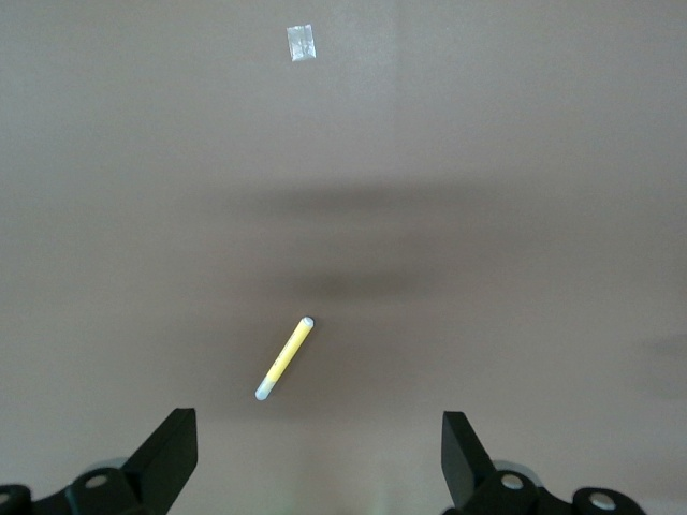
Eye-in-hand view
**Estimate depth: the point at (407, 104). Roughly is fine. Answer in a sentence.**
The camera is separated from the point at (407, 104) by 16 inches.

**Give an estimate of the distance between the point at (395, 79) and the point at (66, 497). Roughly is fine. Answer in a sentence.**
The point at (395, 79) and the point at (66, 497) are 16 inches apart.

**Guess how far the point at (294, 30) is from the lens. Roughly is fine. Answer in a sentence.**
As far as I can tell, the point at (294, 30) is 16 inches from the camera.

